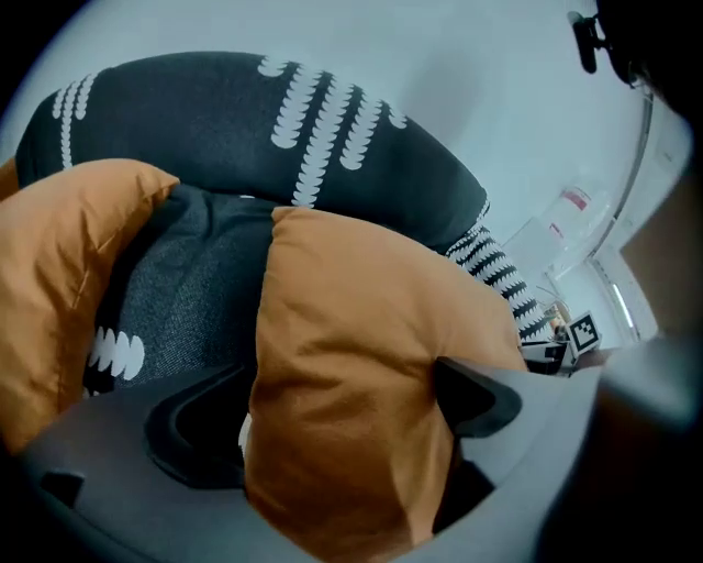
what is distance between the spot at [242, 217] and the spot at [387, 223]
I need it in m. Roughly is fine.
0.32 metres

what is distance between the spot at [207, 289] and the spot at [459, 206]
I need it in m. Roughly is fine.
0.62 metres

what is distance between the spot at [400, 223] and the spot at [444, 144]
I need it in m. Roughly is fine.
0.28 metres

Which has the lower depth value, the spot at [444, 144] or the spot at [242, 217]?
The spot at [242, 217]

